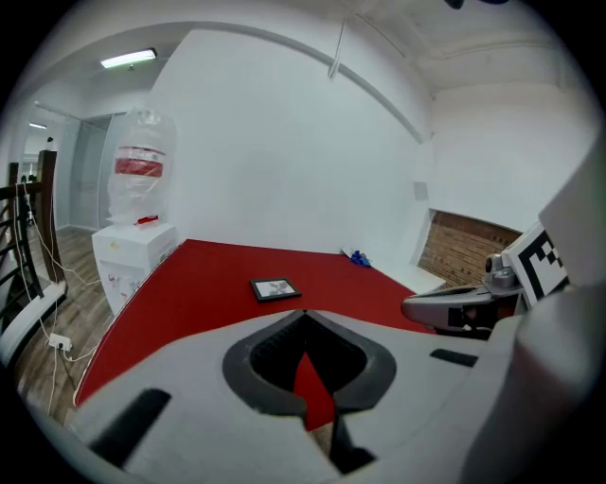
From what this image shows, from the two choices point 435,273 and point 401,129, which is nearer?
point 401,129

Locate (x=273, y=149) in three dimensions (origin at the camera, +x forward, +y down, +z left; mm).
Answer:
(719, -522, 169)

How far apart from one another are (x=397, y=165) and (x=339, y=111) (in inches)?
29.07

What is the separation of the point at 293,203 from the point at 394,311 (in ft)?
2.527

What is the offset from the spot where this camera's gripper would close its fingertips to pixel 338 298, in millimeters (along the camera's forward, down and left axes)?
(413, 166, -129)

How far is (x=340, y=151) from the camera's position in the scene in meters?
0.869

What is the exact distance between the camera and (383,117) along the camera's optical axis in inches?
35.82

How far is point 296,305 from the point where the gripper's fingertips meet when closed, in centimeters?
35.2

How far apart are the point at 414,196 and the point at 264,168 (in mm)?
1576

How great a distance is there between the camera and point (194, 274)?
1.397ft

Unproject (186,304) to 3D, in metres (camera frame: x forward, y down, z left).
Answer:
(0.297, 0.167, 0.308)

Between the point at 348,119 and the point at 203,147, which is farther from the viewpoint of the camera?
the point at 348,119

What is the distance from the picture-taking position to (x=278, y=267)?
0.664m

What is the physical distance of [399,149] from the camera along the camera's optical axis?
1.063 metres

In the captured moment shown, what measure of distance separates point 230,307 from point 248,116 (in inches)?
35.99

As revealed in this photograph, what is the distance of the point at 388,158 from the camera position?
3.430 ft

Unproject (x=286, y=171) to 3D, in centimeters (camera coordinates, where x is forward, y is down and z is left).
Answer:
(78.5, -41.3, 9.8)

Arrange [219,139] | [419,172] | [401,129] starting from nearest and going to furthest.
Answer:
[219,139], [401,129], [419,172]

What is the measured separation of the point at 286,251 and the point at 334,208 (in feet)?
1.486

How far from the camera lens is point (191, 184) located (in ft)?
2.008

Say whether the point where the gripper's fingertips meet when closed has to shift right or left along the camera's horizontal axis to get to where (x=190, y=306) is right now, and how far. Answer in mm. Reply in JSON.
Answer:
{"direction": "left", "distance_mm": 300}

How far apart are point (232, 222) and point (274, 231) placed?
9.82 inches

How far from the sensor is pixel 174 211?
0.609 meters

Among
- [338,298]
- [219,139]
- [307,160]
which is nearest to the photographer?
[338,298]

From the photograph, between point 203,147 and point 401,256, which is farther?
point 401,256

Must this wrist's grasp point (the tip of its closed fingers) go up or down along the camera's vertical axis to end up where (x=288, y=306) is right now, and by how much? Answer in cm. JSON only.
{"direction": "down", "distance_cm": 14.6}

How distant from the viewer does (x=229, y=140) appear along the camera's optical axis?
0.618 meters
